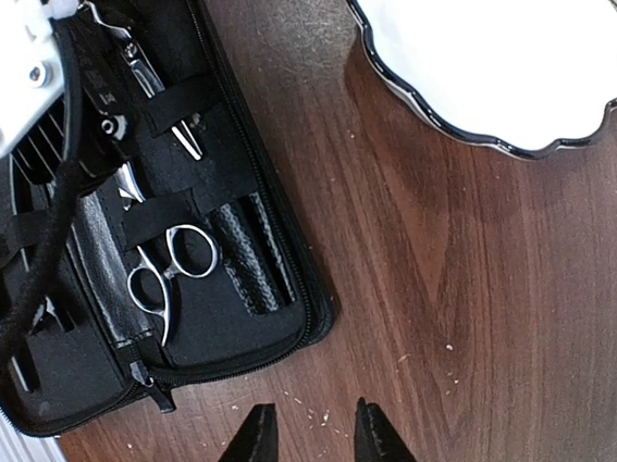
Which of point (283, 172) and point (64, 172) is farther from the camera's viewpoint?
point (283, 172)

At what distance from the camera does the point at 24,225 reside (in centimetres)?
15.8

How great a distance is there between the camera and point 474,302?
172mm

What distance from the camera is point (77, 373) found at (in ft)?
0.554

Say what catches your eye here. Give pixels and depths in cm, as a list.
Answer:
- scalloped white bowl (489, 50): 12.3 cm

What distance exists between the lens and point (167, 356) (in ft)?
0.581

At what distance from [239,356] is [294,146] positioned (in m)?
0.105

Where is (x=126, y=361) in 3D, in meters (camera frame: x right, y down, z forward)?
(-0.097, 0.070, 0.173)

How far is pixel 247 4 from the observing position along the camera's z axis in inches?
6.60

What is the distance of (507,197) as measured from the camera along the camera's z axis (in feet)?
0.549

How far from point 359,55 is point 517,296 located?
0.484 feet

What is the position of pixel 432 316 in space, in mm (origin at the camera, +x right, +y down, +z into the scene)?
(62, 43, 174)

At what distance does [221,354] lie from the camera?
175 millimetres

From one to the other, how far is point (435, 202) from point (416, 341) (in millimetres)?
70

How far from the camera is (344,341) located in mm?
178

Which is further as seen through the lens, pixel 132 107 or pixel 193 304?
pixel 193 304

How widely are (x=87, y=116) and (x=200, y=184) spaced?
0.093 meters

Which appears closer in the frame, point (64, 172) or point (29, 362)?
point (64, 172)
